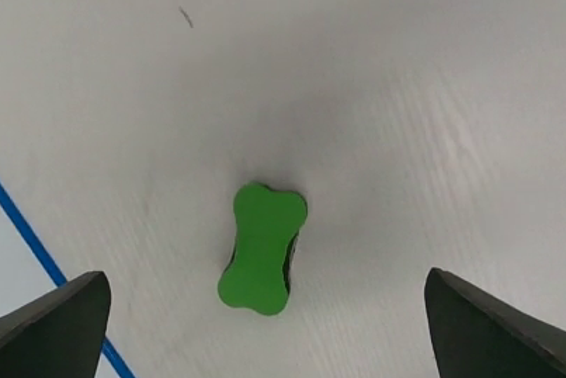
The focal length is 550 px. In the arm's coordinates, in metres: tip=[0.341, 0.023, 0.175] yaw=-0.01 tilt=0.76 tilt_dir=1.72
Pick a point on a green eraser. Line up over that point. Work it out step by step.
Green eraser: at (270, 217)
Spot straight below the gripper: (309, 215)
Gap right in the image ≈ -0.021 m
Gap up in the image ≈ -0.001 m
Image right, in the arm's axes = (cos(yaw), sin(yaw)) = (cos(-0.01), sin(-0.01)) = (1.000, -0.010)
Image up, in the arm's axes = (-sin(yaw), cos(yaw)) = (0.010, 1.000)
Move = gap right × image right + gap up × image up = -0.021 × (1.000, -0.010) + (-0.001) × (0.010, 1.000) = (-0.021, -0.001) m
New position = tip + move = (0.341, 0.023) + (-0.021, -0.001) = (0.320, 0.022) m
Length of the move = √((-0.021)² + (-0.001)²) = 0.021 m
Lined up to begin with (within 0.02 m)? 0.021 ≥ 0.02, so no
